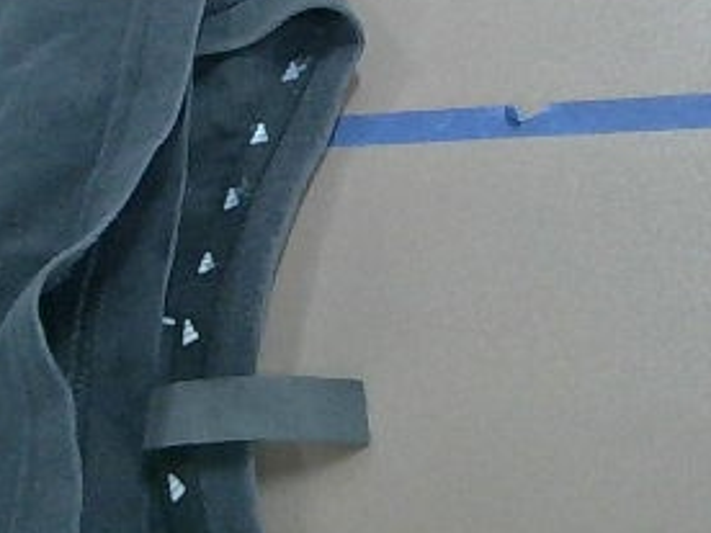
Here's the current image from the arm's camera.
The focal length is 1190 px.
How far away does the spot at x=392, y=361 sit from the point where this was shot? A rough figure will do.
29 cm
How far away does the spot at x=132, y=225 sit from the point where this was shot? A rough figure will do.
31 cm
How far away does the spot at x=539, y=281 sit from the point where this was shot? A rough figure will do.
29 cm
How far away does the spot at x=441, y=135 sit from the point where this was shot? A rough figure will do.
32 cm
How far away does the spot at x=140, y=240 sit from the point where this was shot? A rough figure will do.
31 cm
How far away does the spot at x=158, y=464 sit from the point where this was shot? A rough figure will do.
29 cm
